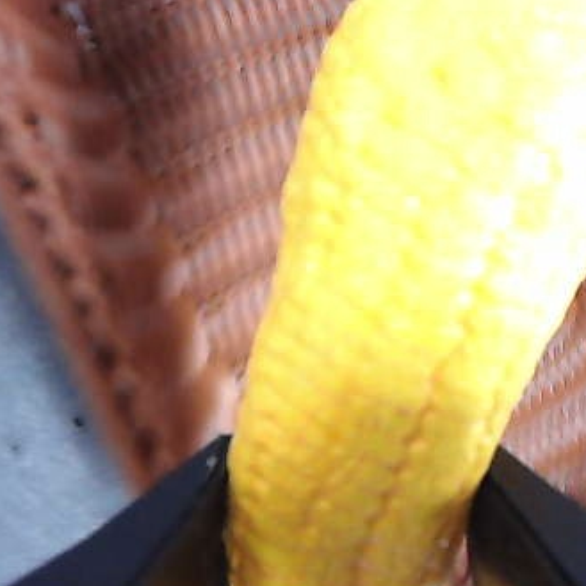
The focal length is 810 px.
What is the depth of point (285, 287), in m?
0.10
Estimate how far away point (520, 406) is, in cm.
31.2
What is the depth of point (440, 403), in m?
0.09
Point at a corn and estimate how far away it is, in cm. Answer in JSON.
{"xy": [480, 134], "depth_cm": 8.3}
